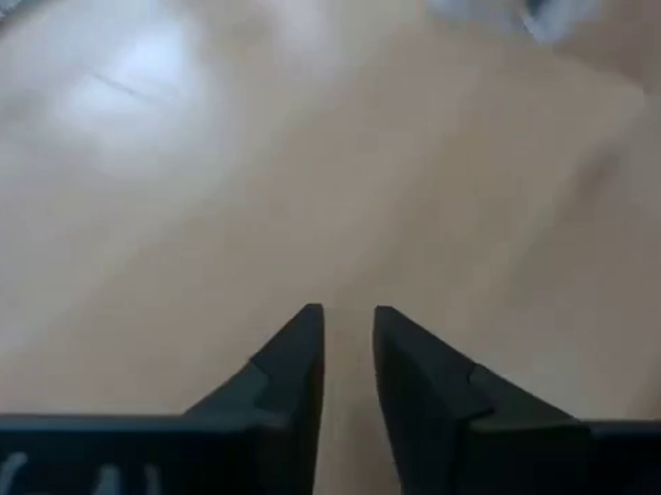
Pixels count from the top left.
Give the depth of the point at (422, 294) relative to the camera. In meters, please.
0.125 m
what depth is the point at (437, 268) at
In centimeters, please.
12.8 cm
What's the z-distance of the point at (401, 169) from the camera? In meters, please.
0.146 m
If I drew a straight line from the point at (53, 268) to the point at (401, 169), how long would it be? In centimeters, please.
11.5 cm
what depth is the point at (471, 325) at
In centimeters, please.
12.0 cm
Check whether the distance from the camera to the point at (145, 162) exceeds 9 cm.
Yes
